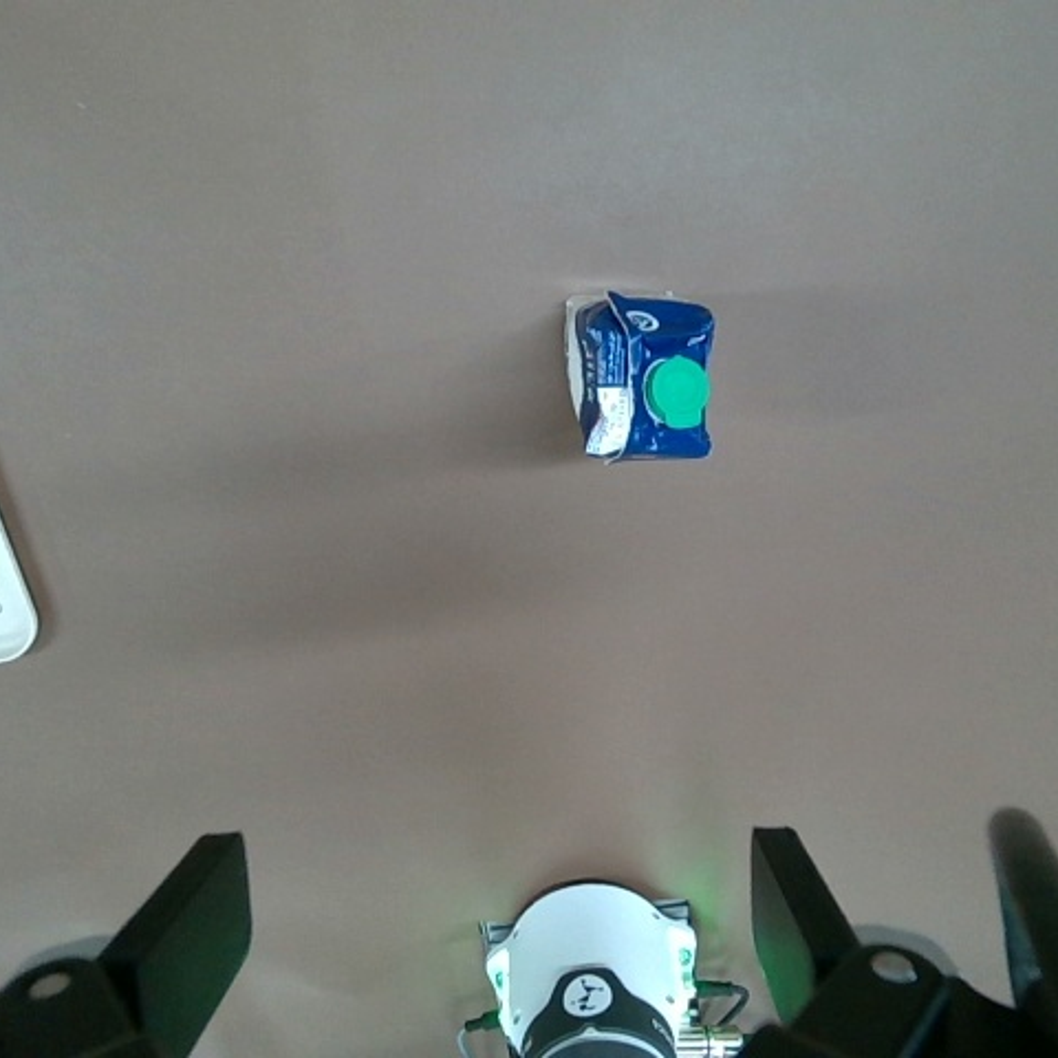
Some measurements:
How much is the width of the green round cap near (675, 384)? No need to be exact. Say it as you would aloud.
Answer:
three centimetres
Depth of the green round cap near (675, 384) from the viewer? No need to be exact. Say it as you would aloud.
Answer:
forty-two centimetres
